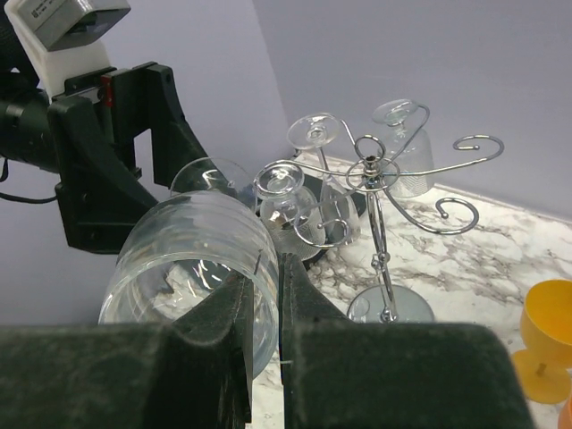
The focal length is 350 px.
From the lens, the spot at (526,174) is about 66.7 cm away.
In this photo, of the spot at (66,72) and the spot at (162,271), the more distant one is the spot at (66,72).
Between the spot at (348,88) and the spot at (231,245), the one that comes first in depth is the spot at (231,245).
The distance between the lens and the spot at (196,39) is 75.3 cm.
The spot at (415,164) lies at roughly 43.8 cm from the camera.
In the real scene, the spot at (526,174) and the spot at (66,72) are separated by 74.9 cm, point to point.
